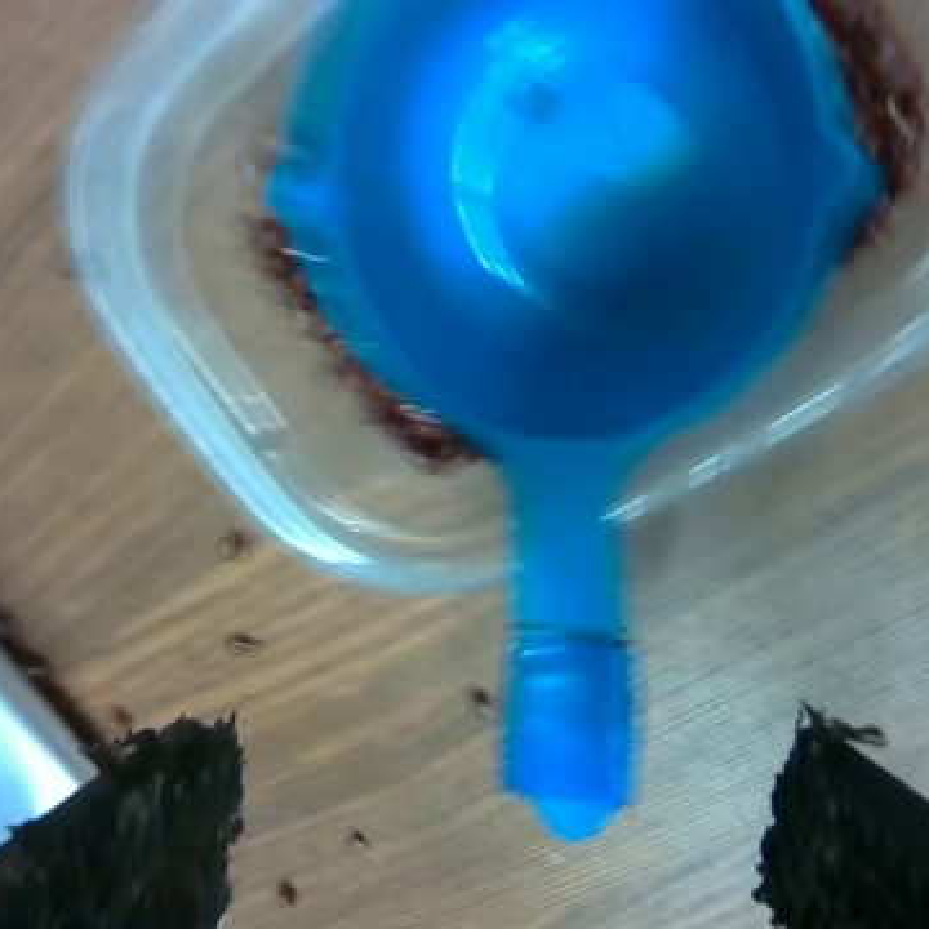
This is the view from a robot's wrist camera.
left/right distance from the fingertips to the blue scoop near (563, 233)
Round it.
1 centimetre to the right
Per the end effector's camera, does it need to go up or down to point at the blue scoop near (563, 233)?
up
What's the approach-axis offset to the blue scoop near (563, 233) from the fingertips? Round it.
11 centimetres
